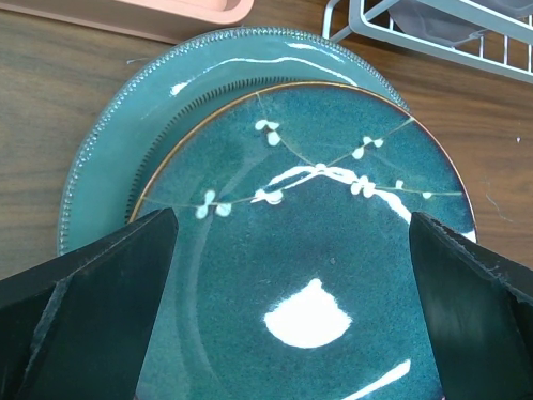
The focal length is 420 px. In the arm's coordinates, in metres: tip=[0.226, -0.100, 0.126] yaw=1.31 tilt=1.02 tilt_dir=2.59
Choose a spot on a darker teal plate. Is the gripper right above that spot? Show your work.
Darker teal plate: at (291, 307)
Spot straight below the gripper: (235, 215)
Error right in the image ≈ 0.033 m
Error up in the image ≈ -0.050 m
Image right, in the arm's axes = (cos(yaw), sin(yaw)) = (cos(1.31), sin(1.31)) = (0.258, 0.966)
Image up, in the arm's axes = (-sin(yaw), cos(yaw)) = (-0.966, 0.258)
Move = error right × image right + error up × image up = 0.033 × (0.258, 0.966) + (-0.050) × (-0.966, 0.258) = (0.057, 0.019) m
Target = tip + move = (0.226, -0.100) + (0.057, 0.019) = (0.283, -0.081) m
Length of the move = √(0.057² + 0.019²) = 0.060 m
Lined up (within 0.02 m)? 0.060 ≥ 0.02, so no
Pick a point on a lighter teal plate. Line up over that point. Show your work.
Lighter teal plate: at (217, 66)
Spot straight below the gripper: (235, 215)
Error right in the image ≈ -0.012 m
Error up in the image ≈ 0.076 m
Image right, in the arm's axes = (cos(yaw), sin(yaw)) = (cos(1.31), sin(1.31)) = (0.258, 0.966)
Image up, in the arm's axes = (-sin(yaw), cos(yaw)) = (-0.966, 0.258)
Move = error right × image right + error up × image up = -0.012 × (0.258, 0.966) + 0.076 × (-0.966, 0.258) = (-0.077, 0.008) m
Target = tip + move = (0.226, -0.100) + (-0.077, 0.008) = (0.149, -0.092) m
Length of the move = √((-0.077)² + 0.008²) = 0.077 m
Lined up already (within 0.02 m)? 0.077 ≥ 0.02, so no
